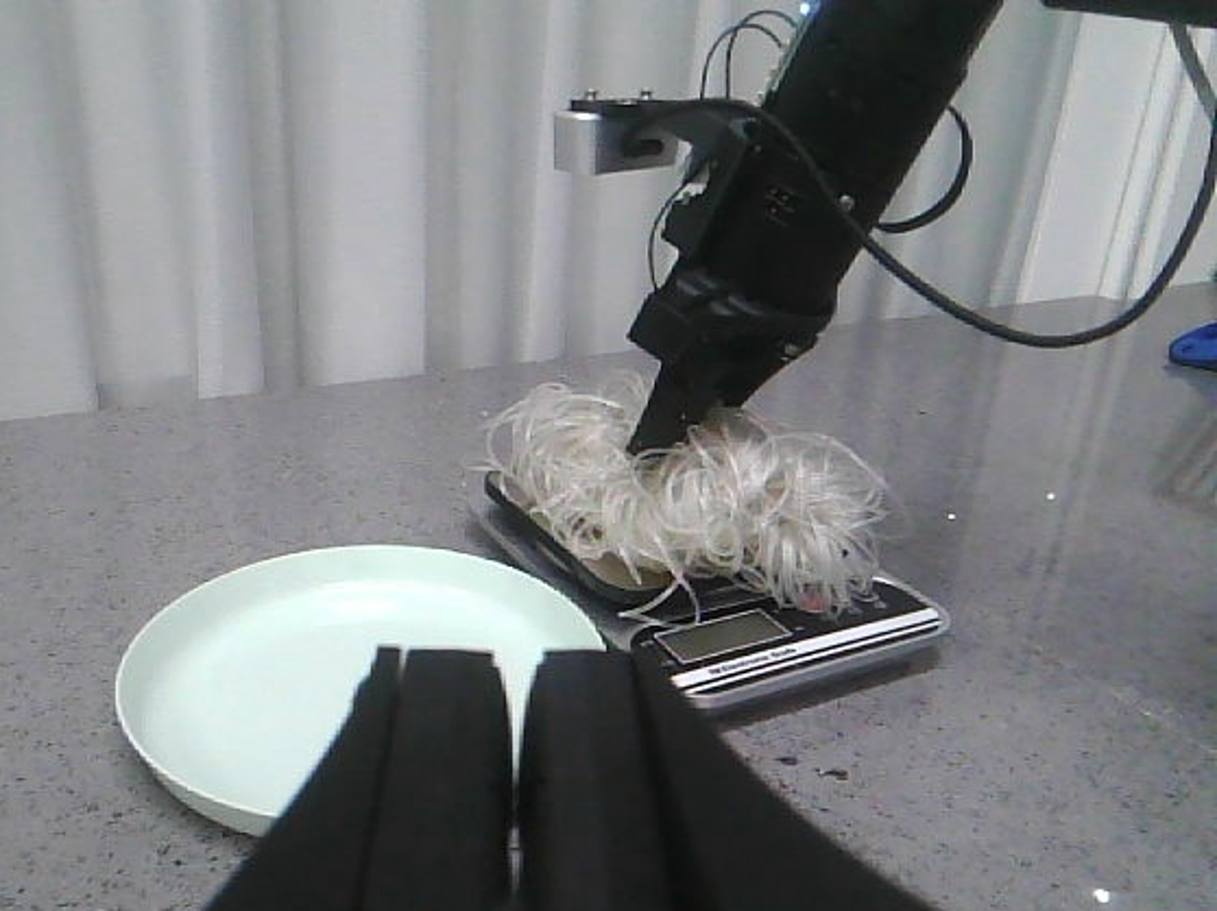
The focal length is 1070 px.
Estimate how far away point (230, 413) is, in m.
0.725
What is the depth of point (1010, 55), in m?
1.003
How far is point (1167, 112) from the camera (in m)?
1.093
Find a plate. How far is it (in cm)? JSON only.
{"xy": [241, 676], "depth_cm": 42.7}
